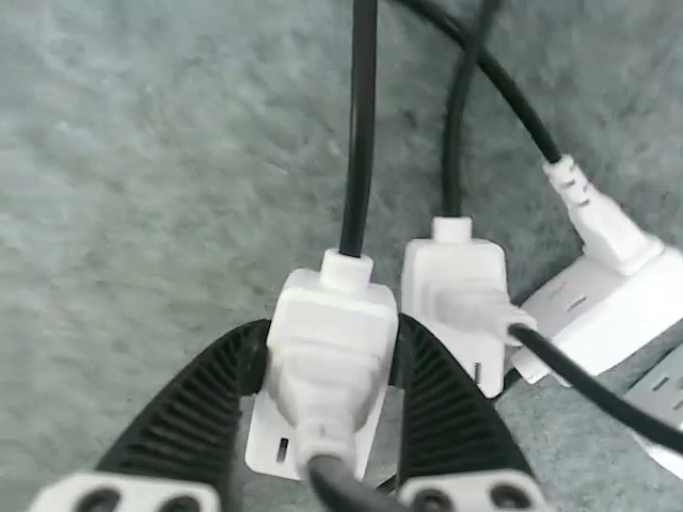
What depth would a depth sensor at the camera report for the spot at pixel (413, 266)? Answer: approximately 15.3 cm
What is the distance between the camera and the spot at pixel (449, 51)? Answer: approximately 14.3 cm
Could you estimate how far the spot at pixel (253, 305) is from the camera? Answer: approximately 16.8 cm
Please tell me the depth of the spot at pixel (104, 150) as seen from the camera. Answer: approximately 15.0 cm
